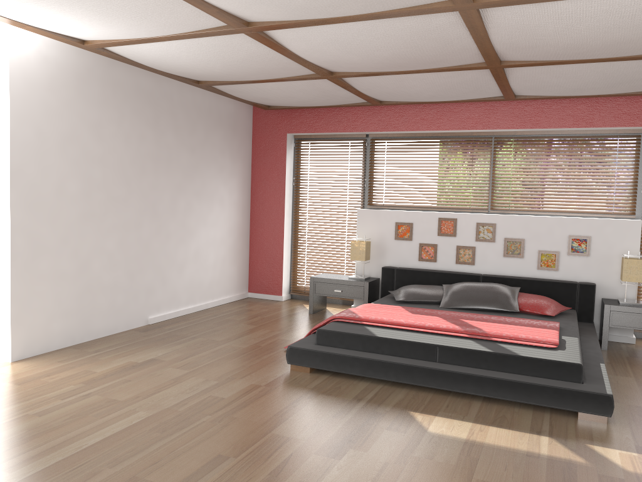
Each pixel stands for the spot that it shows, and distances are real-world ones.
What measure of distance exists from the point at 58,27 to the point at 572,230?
15.9 feet

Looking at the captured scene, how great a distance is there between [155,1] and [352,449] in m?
2.65

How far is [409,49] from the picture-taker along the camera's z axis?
3797mm

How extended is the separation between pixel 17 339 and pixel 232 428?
6.97ft

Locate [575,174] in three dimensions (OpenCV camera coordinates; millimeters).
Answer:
(2654, -689, 5790)

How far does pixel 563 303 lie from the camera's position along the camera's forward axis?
5.47m

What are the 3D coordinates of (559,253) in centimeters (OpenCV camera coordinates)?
(242, 13, 564)

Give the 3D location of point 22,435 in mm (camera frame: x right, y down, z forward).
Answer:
(-1559, 1018, 2908)

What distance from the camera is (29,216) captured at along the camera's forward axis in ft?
13.8

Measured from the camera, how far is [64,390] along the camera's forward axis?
359 cm

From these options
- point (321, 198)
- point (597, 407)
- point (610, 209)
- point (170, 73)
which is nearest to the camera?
point (597, 407)

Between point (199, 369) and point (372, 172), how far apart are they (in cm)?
346

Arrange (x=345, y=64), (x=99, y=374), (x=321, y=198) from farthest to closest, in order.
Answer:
(x=321, y=198) → (x=345, y=64) → (x=99, y=374)

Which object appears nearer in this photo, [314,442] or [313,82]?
[314,442]

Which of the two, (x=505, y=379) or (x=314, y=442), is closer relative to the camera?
(x=314, y=442)

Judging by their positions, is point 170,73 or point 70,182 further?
point 170,73

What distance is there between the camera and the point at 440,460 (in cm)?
279

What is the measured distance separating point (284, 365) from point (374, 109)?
3400mm

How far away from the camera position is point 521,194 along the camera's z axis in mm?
6006

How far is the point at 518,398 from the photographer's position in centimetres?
352

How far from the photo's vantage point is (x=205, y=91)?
20.2 feet

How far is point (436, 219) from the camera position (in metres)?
6.12

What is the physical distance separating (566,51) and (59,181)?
3882 mm
